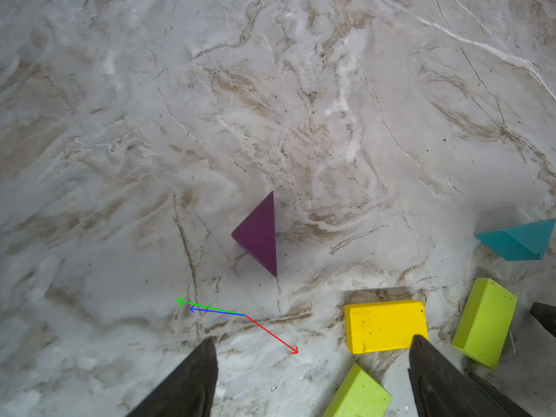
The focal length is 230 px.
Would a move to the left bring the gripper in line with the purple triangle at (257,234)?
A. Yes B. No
A.
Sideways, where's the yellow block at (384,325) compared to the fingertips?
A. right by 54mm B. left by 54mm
A.
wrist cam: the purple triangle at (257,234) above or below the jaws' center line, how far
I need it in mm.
up by 6mm
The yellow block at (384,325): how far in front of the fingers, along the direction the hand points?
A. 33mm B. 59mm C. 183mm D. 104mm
B.
